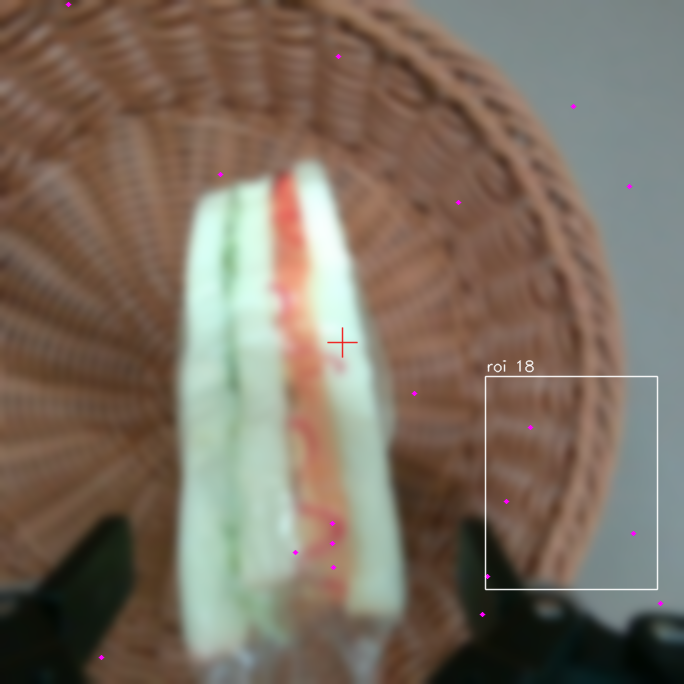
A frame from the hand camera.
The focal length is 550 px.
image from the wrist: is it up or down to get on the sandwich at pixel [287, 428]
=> Up.
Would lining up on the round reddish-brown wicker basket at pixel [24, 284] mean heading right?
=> No.
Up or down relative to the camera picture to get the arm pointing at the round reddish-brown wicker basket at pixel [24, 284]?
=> Up.
